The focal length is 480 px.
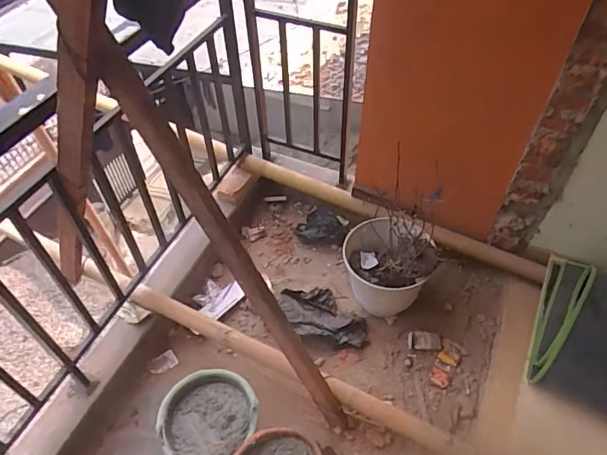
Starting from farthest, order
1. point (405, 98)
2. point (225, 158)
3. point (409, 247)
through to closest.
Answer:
point (225, 158)
point (409, 247)
point (405, 98)

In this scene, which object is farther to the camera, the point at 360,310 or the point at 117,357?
the point at 360,310

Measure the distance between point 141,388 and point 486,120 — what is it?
4.150 feet

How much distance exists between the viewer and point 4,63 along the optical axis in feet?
6.459

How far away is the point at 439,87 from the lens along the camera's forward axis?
110.1cm

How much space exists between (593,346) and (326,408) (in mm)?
749

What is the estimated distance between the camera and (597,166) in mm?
1346

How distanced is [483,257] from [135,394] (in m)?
1.198

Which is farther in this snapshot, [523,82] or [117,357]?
[117,357]

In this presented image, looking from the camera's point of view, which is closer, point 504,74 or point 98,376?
point 504,74

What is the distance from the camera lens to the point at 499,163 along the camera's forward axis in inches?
51.20

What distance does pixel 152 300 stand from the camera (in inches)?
58.80

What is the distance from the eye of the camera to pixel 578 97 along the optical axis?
110.4 centimetres

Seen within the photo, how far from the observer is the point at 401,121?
129.0 centimetres

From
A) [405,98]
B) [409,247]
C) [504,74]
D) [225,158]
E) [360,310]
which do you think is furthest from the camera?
[225,158]

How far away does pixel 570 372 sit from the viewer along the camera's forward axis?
1.267 meters

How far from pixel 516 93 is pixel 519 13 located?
22.5 cm

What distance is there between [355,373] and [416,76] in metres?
0.903

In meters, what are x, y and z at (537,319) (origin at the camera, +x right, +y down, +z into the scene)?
(0.723, 0.285, 1.451)

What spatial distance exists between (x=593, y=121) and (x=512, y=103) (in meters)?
0.214

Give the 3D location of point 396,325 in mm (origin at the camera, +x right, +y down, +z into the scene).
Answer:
(309, 327, 1577)

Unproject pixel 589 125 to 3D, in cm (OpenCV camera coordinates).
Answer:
(71.0, -25.3, 116.4)

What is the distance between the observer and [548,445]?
122.6 centimetres
